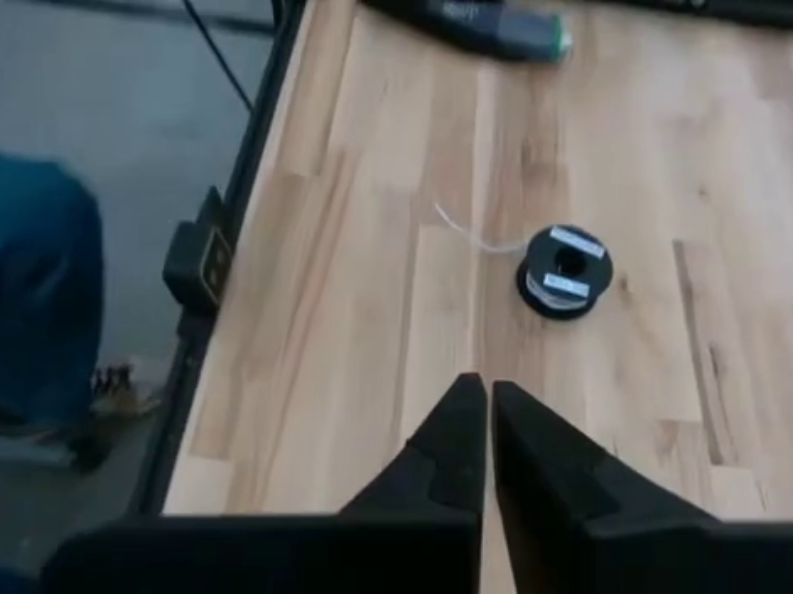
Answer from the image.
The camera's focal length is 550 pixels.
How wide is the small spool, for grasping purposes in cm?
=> approximately 6.3 cm
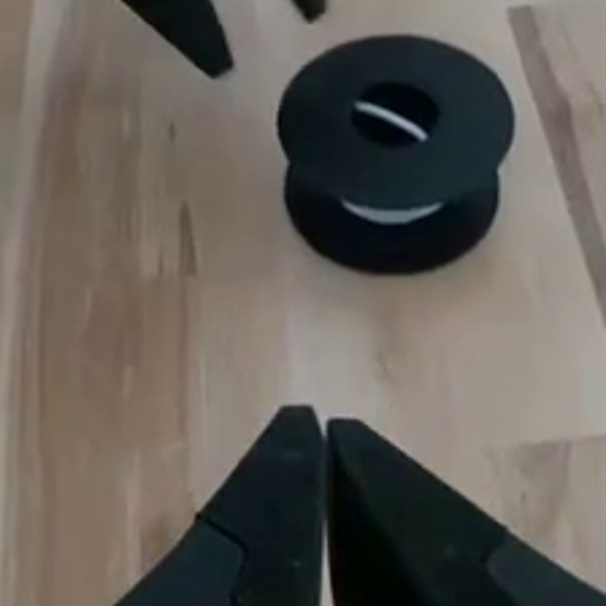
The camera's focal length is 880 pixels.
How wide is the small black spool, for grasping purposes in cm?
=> approximately 6.0 cm
